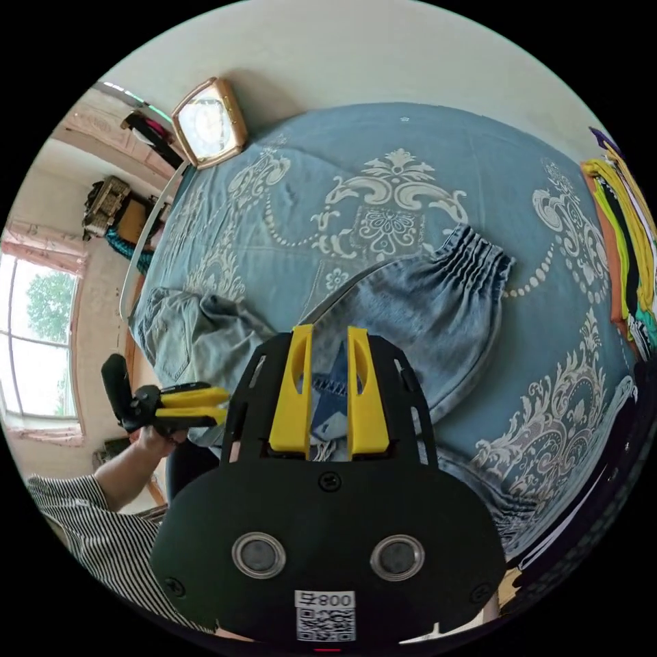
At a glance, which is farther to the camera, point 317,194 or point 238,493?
point 317,194

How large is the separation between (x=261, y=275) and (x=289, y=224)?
0.093 metres

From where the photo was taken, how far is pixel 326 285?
0.241 metres

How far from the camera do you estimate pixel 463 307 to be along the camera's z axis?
168 mm

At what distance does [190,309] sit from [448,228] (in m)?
0.416

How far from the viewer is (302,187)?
275 mm

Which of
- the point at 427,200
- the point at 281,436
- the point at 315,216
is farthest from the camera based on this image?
the point at 315,216

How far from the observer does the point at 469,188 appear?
178 mm

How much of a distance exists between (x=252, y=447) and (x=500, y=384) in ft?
0.759

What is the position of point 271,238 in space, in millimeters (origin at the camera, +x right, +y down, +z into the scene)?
(-99, -158, 286)

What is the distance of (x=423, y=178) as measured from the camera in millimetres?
201

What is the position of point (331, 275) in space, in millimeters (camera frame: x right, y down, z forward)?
(0, -76, 239)

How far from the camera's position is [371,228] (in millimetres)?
226

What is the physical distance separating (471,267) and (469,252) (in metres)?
0.019

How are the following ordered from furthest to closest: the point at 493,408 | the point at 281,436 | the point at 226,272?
the point at 226,272 > the point at 493,408 > the point at 281,436

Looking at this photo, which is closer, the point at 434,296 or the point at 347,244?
the point at 434,296

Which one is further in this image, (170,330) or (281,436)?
(170,330)

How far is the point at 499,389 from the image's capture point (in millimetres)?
155

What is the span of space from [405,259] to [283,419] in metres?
0.206

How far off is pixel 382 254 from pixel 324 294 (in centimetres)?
8.8

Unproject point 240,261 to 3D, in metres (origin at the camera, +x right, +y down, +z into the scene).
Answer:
(-0.162, -0.131, 0.307)

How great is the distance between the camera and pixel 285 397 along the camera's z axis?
73 mm

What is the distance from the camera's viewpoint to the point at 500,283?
0.155 metres
